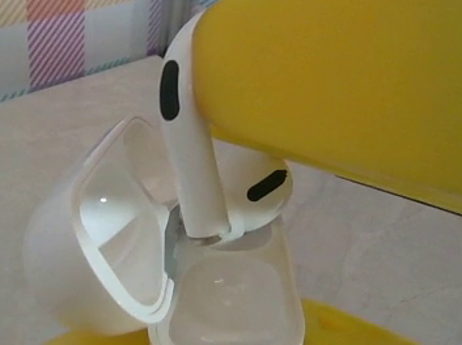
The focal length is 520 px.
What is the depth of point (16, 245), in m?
0.427
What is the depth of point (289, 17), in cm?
5.7
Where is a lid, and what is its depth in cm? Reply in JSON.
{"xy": [93, 243], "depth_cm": 6.0}
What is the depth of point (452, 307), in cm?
45.1
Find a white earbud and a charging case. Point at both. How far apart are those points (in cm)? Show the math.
White earbud: pixel (185, 119), depth ≈ 6.6 cm
Charging case: pixel (224, 328), depth ≈ 6.8 cm
Gap across the image ≈ 2.8 cm
Depth gap = 6.8 - 6.6 = 0.2 cm
Distance = sqrt(gap across the image^2 + depth gap^2) = sqrt(2.8^2 + 0.2^2) = 2.8 cm
